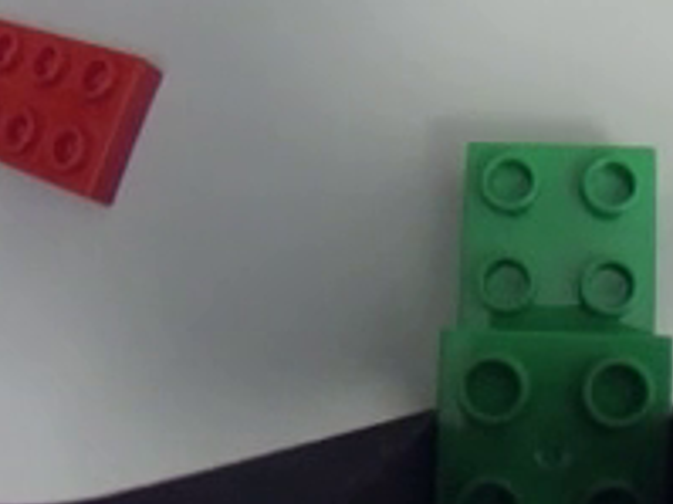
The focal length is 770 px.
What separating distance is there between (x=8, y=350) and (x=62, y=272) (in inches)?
0.93

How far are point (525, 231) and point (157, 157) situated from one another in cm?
8.3

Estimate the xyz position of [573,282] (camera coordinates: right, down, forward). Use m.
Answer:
(0.038, 0.005, 0.120)

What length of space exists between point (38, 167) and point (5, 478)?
7.0 centimetres

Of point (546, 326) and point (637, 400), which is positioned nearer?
point (637, 400)

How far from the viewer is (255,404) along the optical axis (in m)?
0.149

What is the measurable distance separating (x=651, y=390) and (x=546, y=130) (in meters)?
0.063

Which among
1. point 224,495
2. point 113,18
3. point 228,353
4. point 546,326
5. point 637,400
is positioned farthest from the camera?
point 113,18

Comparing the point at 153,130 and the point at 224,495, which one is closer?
the point at 224,495

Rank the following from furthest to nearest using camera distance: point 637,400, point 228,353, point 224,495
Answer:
point 228,353 → point 637,400 → point 224,495

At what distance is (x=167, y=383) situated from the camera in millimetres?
155

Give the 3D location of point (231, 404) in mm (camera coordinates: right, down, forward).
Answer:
(-22, 30, 151)

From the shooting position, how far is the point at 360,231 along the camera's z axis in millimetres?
149

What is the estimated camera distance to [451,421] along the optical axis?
103 mm

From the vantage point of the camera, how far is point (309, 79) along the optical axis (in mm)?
157

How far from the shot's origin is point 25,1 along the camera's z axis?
0.184m

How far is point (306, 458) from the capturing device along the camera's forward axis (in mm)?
80

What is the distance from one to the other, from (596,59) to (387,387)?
7.5 cm

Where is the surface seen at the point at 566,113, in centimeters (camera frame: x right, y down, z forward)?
(4.3, -2.7, 14.1)

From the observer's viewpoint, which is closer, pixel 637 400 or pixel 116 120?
pixel 637 400

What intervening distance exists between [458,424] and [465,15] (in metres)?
0.086

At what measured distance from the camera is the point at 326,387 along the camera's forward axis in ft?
0.479

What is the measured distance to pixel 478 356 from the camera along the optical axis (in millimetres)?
101
